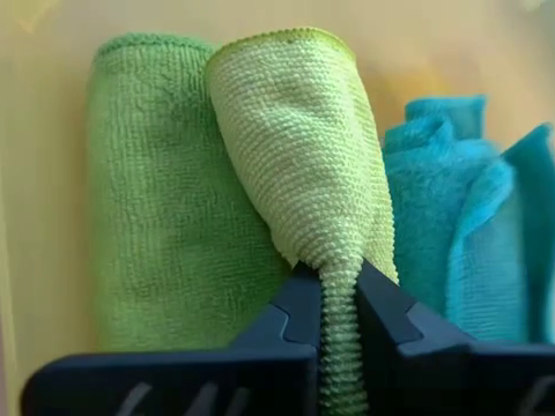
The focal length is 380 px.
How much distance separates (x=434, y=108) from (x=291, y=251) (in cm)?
10.5

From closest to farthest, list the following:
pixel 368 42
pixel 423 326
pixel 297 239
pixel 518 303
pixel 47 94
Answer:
pixel 423 326 → pixel 297 239 → pixel 518 303 → pixel 47 94 → pixel 368 42

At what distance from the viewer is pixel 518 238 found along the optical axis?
0.137 metres

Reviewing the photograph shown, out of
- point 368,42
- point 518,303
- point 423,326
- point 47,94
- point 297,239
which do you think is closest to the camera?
point 423,326

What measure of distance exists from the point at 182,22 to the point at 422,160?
0.408 ft

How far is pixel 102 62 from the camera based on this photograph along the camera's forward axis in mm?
133

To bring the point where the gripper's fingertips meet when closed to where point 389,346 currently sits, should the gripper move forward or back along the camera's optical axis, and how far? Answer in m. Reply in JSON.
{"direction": "back", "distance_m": 0.048}

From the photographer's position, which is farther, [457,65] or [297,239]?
[457,65]

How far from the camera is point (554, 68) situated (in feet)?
0.686

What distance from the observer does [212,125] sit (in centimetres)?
13.0

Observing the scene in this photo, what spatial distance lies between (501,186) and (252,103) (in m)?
0.097

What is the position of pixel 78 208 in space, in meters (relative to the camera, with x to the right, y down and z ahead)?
(-0.077, 0.000, 0.148)

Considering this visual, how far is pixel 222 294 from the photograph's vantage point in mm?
117

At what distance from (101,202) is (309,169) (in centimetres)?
7.0

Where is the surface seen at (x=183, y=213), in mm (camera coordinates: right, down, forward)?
(-30, 2, 121)

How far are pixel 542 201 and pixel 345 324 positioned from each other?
112mm

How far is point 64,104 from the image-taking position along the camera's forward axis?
0.156 meters

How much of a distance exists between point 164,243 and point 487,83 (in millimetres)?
186

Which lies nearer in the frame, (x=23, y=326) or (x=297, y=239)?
(x=297, y=239)

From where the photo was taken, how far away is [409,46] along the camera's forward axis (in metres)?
0.193

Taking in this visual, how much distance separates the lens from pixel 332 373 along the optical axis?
77 mm

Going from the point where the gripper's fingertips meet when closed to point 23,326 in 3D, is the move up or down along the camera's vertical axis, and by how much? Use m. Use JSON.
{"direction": "down", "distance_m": 0.023}

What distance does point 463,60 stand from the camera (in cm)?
19.8

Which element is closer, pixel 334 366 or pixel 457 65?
pixel 334 366

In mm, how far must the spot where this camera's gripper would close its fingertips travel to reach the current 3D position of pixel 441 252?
47

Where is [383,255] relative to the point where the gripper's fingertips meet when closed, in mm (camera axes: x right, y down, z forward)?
(14, -5, -4)

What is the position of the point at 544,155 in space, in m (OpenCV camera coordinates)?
(0.109, -0.021, 0.147)
